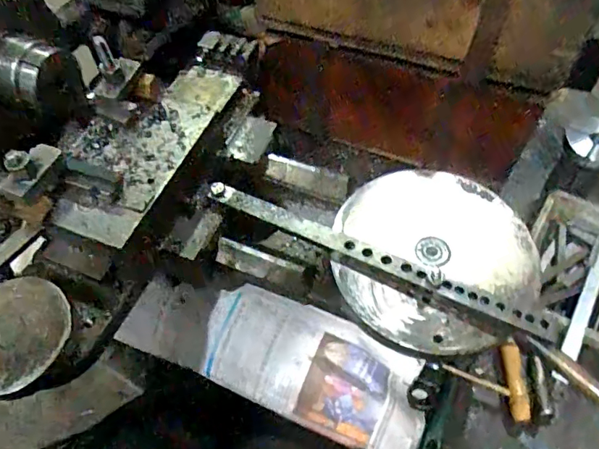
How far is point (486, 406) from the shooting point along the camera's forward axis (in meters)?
0.514

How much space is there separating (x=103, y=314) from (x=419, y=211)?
1.027 ft

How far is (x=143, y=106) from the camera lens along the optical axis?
484 millimetres

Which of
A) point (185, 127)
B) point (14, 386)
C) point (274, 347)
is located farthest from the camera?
point (274, 347)

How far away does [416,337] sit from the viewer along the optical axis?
41.8 cm

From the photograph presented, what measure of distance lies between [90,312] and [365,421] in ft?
0.931

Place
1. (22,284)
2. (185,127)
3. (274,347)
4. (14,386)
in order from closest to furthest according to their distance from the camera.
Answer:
(14,386) < (22,284) < (185,127) < (274,347)

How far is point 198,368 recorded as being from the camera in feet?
1.824

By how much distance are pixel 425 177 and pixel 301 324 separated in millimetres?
201

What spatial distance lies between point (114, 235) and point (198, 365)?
208 millimetres

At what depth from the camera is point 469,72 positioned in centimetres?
64.0

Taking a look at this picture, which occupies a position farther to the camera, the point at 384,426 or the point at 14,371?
the point at 384,426

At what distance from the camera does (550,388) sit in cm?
51.2

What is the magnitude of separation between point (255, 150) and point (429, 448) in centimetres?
35.5

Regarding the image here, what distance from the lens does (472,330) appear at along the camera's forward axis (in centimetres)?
42.2

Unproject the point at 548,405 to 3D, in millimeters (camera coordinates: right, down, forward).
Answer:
(251, 183, 506)

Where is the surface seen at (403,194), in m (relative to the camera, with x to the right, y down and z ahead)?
(0.105, -0.030, 0.500)

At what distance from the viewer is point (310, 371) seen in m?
0.516

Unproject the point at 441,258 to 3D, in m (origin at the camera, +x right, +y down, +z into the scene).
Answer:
(0.132, 0.032, 0.463)

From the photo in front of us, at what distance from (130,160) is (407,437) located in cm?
37.9

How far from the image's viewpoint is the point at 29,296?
1.342 ft

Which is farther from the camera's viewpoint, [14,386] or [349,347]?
[349,347]
